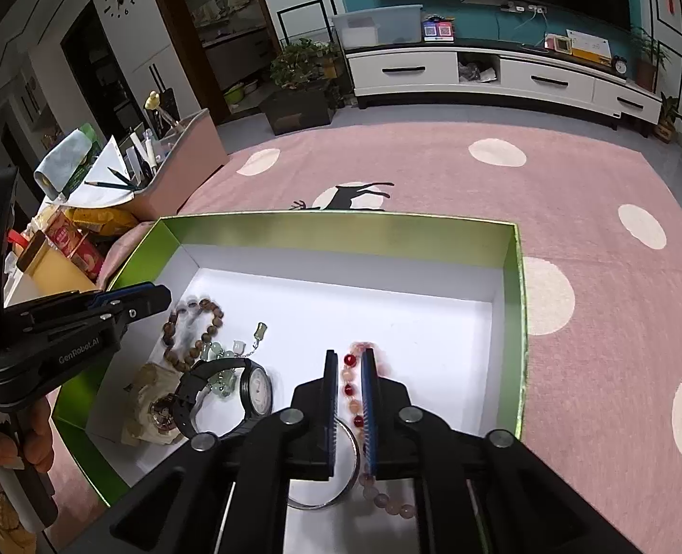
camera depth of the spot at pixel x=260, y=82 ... 287.0 centimeters
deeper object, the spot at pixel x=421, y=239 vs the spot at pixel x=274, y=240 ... the spot at pixel x=274, y=240
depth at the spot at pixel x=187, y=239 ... 23.7 centimeters
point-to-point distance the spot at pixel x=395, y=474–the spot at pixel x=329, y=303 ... 15.6 centimeters
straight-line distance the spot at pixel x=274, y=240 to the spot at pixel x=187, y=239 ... 9.9 centimeters
